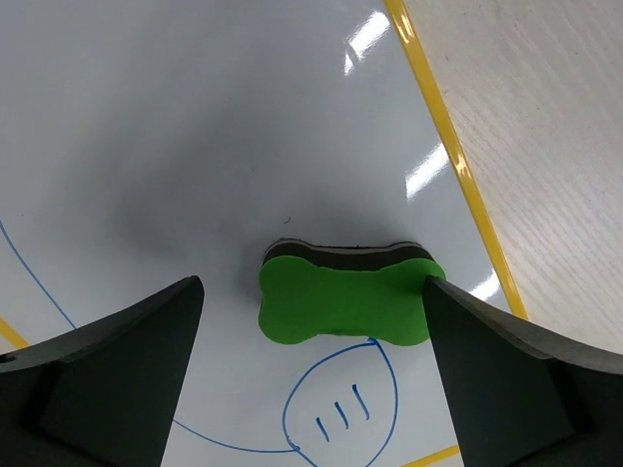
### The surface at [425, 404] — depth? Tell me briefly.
Around 20 cm.

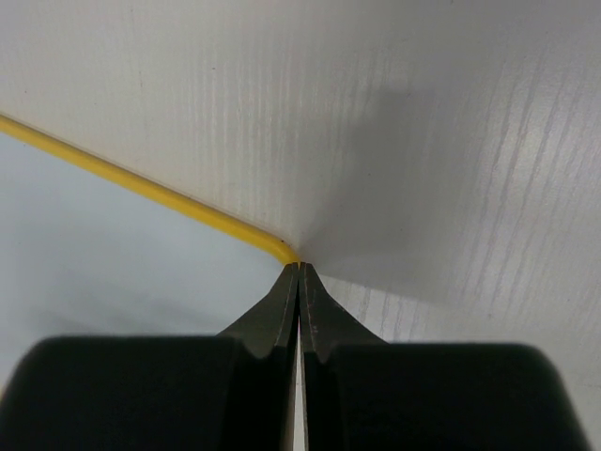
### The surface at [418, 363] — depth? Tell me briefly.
Around 3 cm.

